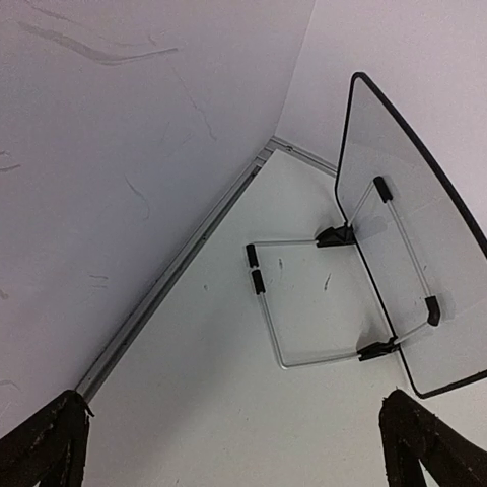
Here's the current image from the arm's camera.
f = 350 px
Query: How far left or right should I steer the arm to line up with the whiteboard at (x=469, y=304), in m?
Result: Right: 0.173 metres
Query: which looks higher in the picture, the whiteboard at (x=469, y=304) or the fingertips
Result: The whiteboard at (x=469, y=304)
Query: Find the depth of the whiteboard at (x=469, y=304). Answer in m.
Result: 0.215 metres
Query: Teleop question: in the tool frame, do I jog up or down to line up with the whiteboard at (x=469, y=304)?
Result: Down
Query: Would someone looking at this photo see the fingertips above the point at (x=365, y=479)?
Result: Yes
